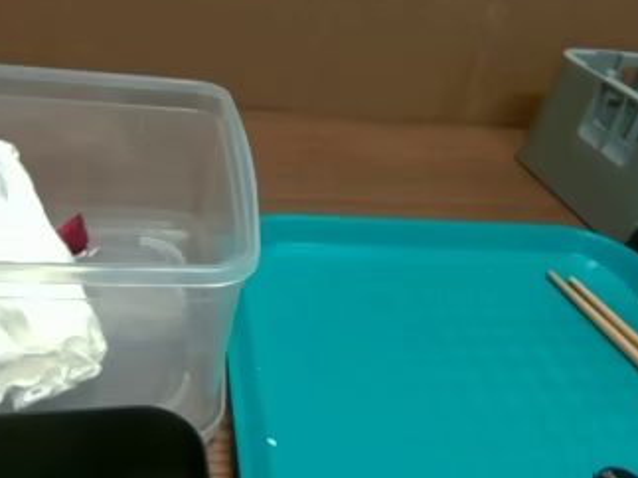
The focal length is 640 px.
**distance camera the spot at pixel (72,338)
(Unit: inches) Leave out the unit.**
9.7

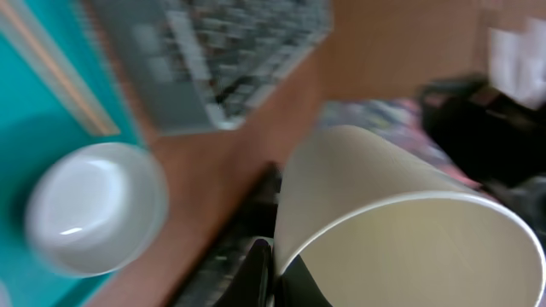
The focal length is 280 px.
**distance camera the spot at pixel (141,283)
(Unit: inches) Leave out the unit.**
13.3

